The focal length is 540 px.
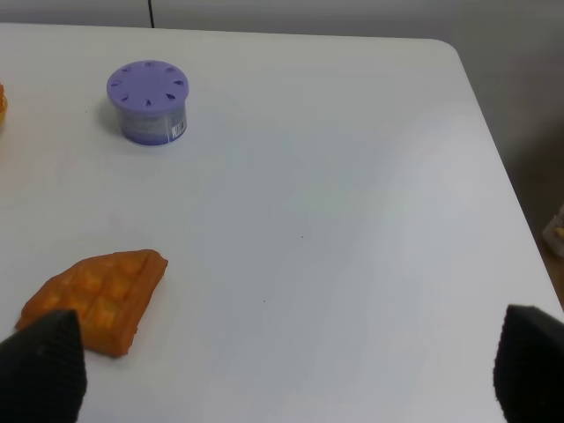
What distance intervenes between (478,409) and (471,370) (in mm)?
30

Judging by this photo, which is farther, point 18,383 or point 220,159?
point 220,159

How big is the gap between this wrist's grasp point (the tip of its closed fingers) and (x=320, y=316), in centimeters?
32.0

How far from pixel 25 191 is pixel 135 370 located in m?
0.209

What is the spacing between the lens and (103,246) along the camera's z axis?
462 mm

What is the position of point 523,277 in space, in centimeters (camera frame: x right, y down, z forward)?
(21.0, 5.7, 47.5)

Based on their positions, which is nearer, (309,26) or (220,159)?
(220,159)

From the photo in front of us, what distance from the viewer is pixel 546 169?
41.98 inches

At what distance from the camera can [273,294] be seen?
44.4 centimetres

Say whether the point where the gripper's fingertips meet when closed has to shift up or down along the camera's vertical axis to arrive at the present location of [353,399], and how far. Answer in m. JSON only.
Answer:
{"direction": "down", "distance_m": 0.107}

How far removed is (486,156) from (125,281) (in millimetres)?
389

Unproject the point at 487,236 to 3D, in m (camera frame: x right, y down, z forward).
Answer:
(0.189, 0.023, 0.502)

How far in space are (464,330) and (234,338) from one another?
0.185 m

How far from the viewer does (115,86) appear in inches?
20.46

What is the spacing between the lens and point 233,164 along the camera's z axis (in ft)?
1.761

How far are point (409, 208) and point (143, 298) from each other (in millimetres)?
261

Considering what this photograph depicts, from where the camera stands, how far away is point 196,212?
493 millimetres

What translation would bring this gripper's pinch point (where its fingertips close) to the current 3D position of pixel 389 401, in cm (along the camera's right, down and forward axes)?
(7.4, 10.8, 27.4)

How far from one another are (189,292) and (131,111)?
0.185 meters

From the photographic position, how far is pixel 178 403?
382 mm

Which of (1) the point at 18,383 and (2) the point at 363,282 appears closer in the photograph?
(1) the point at 18,383

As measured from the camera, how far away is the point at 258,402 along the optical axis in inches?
15.21

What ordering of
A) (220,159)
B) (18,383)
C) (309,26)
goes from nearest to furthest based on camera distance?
(18,383) → (220,159) → (309,26)

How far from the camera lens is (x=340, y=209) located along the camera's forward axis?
510 millimetres

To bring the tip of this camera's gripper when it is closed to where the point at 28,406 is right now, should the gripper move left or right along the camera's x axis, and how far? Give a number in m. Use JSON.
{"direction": "left", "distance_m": 0.047}

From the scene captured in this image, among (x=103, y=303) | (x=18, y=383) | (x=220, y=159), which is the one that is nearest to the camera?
(x=18, y=383)

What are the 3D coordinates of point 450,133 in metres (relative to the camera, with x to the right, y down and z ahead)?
(0.184, -0.087, 0.594)
